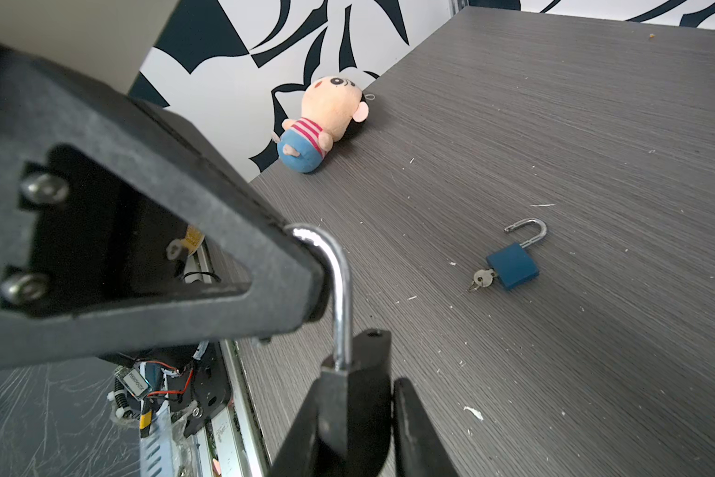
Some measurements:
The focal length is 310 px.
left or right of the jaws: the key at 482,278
right

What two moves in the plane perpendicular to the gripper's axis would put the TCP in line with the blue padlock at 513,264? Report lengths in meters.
0.151 meters right, 0.093 meters down

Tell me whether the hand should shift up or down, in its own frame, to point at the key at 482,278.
down

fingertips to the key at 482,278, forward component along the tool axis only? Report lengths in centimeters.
19.7 centimeters

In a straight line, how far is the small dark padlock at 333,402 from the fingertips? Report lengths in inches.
1.1 inches

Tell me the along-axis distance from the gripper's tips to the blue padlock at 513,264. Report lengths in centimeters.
19.0 centimeters

